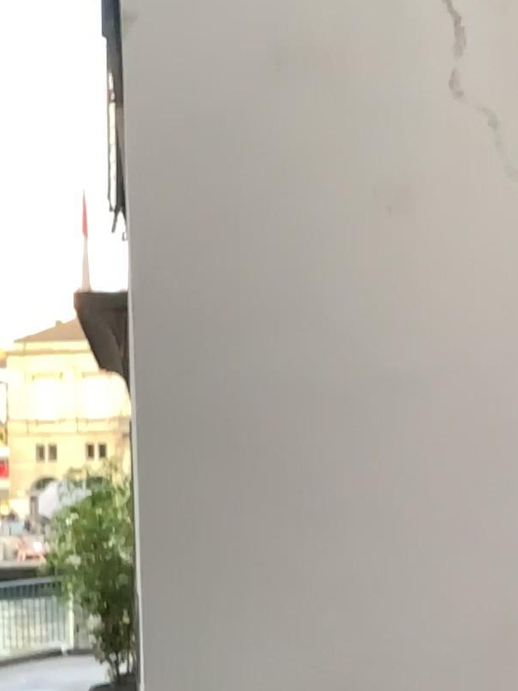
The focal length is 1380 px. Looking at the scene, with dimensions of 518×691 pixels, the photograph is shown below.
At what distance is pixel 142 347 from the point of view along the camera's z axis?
3646mm

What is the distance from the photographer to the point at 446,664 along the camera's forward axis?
11.6ft

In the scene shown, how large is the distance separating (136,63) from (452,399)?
1203 mm

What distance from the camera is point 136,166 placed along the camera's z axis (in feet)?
12.3

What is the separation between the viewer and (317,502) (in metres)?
3.59

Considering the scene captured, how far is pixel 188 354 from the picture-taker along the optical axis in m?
3.65

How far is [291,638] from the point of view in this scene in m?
3.56

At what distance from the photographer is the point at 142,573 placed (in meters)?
3.59

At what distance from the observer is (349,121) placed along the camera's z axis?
3.69 metres

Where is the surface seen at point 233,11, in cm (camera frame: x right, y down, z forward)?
(-6, -86, 374)

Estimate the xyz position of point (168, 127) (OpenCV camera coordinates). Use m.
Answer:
(-0.23, -0.56, 3.70)

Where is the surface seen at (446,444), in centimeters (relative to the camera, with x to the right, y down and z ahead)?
(49, 26, 359)

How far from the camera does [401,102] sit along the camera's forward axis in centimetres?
370
